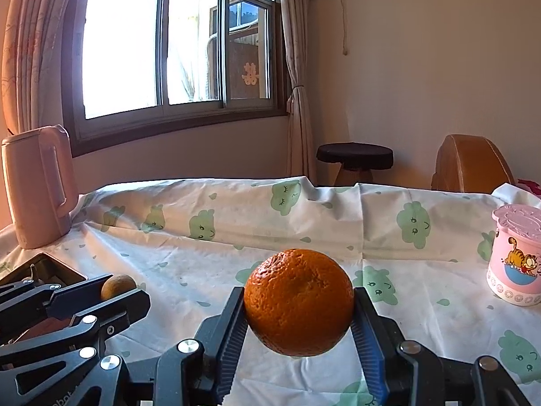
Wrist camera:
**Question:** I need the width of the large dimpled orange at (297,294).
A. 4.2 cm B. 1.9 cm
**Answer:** A

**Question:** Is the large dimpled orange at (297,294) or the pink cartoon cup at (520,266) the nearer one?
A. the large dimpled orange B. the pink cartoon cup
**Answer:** A

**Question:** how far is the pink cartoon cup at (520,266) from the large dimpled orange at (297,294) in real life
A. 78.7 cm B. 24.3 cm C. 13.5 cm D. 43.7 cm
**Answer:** B

